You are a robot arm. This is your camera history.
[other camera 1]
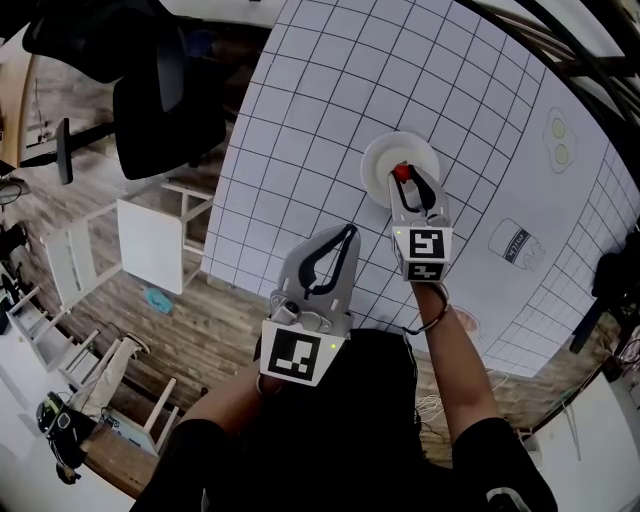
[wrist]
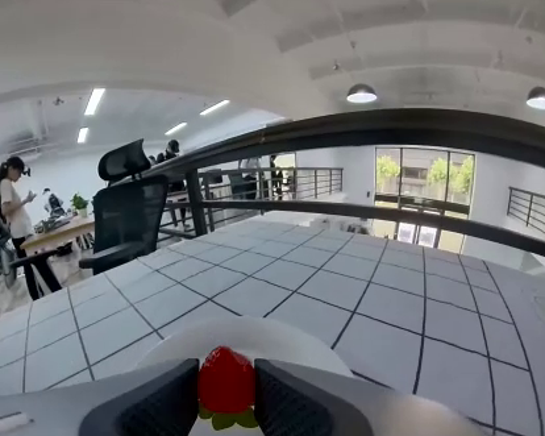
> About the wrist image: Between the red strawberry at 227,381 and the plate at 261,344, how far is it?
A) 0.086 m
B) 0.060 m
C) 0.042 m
B) 0.060 m
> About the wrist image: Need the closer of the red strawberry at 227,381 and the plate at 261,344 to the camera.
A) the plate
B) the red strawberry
B) the red strawberry
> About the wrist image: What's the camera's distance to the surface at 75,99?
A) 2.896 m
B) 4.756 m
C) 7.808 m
A) 2.896 m
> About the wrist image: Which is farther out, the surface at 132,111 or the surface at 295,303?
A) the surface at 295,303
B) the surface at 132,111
B) the surface at 132,111
